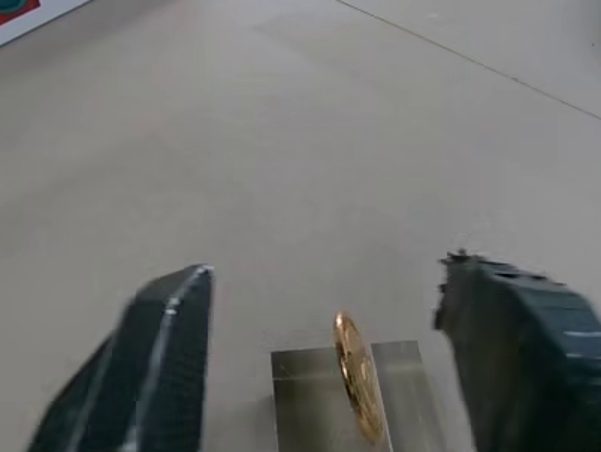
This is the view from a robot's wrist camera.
Operator: What's the spatial distance between the spot at pixel (268, 252) and the spot at pixel (183, 220) in millimetres?
Robot: 26 mm
Operator: Could you estimate how far the spot at pixel (280, 195) is from the camera in millimetres?
Robot: 168 mm
Operator: Which is at a greater distance from the camera, the spot at pixel (263, 166) or the spot at pixel (378, 448)?
Robot: the spot at pixel (263, 166)
Operator: Depth of the spot at pixel (322, 210) from the viewer in millimetres?
Robot: 164 mm
Operator: Less than 300 mm between the lens and the spot at pixel (268, 252)? (yes/no)
Robot: yes
